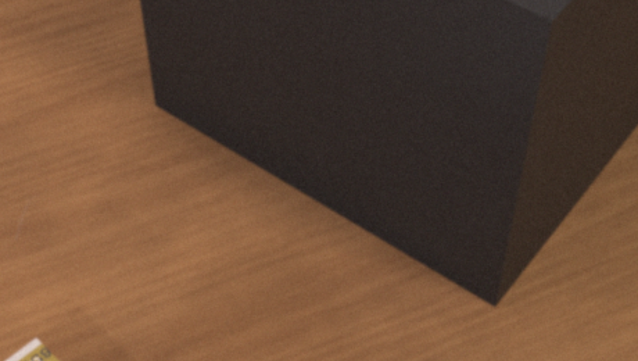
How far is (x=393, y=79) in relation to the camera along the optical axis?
0.47 meters

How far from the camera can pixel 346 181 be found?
0.54m

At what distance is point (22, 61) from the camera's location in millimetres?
626

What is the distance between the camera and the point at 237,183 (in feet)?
1.88

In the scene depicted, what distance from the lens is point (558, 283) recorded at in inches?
21.17

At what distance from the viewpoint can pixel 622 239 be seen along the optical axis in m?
0.55

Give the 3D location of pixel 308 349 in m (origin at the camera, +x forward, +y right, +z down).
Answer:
(0.516, -0.004, 0.072)

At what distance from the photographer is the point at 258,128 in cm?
55.8

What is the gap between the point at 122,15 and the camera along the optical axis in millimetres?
648

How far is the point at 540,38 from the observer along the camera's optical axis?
1.335ft
